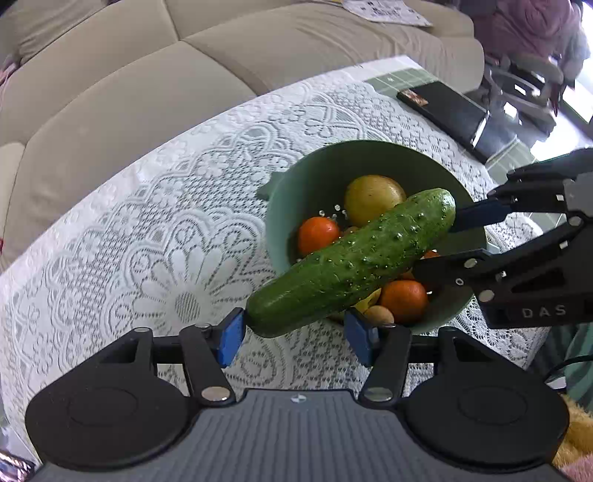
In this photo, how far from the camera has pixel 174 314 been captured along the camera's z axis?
0.275 metres

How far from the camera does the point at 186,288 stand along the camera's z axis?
0.943ft

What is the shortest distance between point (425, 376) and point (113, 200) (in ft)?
1.578

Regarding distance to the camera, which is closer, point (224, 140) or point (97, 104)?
point (224, 140)

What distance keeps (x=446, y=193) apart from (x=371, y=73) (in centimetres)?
47.2

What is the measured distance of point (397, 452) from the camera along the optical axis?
41mm

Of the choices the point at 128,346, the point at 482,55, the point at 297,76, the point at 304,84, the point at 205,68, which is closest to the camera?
the point at 128,346

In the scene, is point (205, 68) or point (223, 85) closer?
point (223, 85)

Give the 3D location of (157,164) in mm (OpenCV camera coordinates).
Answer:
(-226, -135, 391)

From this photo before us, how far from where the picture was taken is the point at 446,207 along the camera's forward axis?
149 millimetres

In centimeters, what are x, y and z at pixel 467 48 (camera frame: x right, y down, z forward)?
(65.5, -76.9, 70.1)

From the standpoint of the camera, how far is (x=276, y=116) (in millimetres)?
420

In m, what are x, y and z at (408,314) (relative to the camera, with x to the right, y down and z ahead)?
(0.095, 0.057, 0.220)

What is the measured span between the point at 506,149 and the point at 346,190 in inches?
13.45

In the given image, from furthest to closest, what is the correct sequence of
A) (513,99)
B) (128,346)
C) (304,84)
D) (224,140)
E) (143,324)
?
(513,99) → (304,84) → (224,140) → (143,324) → (128,346)

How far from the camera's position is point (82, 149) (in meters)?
0.444

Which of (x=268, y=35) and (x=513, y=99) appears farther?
(x=513, y=99)

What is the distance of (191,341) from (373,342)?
2.67 inches

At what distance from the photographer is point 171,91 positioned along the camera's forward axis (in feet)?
1.677

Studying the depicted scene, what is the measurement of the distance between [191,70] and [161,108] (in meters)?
0.181

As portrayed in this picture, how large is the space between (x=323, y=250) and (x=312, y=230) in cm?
11.4

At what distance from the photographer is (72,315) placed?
10.92 inches

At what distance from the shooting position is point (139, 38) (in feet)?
2.173
